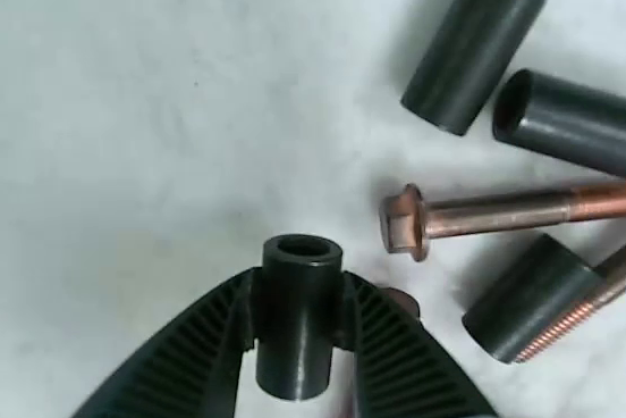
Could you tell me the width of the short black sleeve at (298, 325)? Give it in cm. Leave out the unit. 2.0
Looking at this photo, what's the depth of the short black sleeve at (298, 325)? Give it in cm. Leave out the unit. 12.0
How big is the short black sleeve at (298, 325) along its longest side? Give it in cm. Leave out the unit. 4.1
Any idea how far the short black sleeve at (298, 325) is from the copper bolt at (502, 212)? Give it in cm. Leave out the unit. 6.0
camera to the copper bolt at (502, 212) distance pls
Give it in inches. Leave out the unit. 5.2
